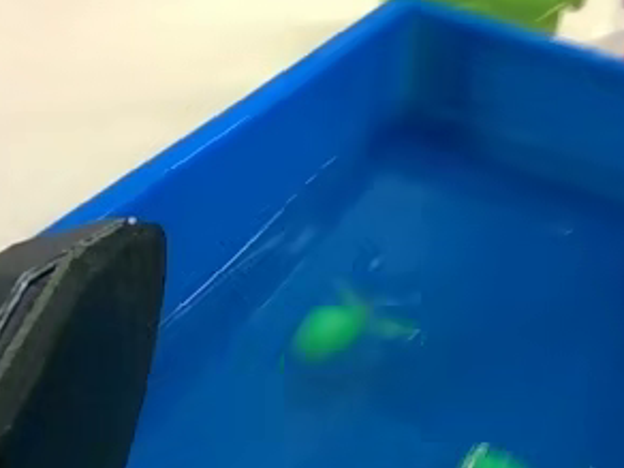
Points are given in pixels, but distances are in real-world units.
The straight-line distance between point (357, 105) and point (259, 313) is 11.7 centimeters.
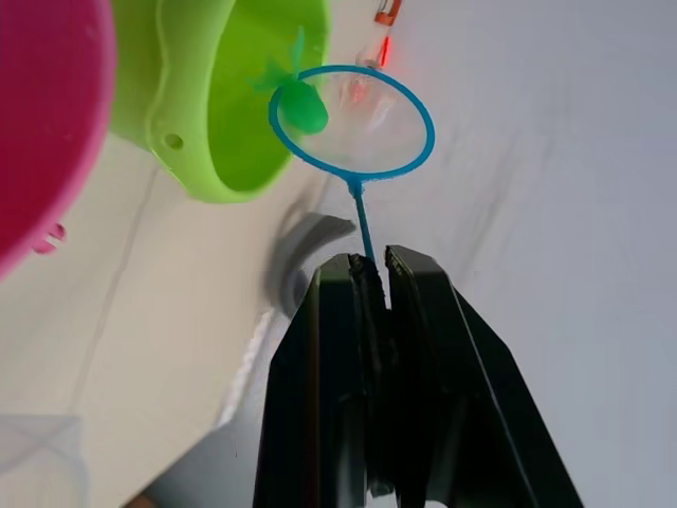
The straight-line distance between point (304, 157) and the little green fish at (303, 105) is 2.5 centimeters.
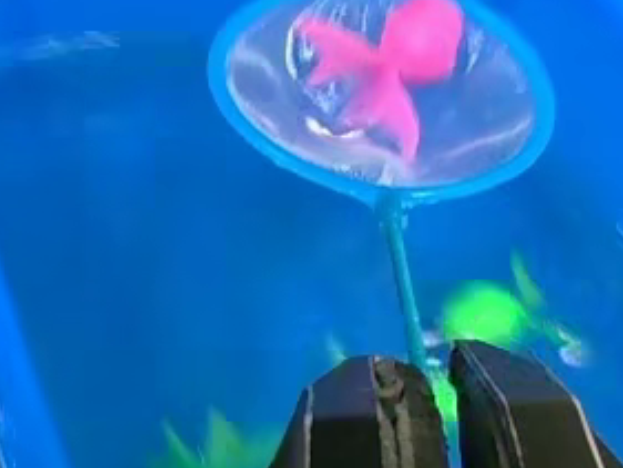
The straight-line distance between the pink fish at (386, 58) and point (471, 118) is 2.4 centimeters.
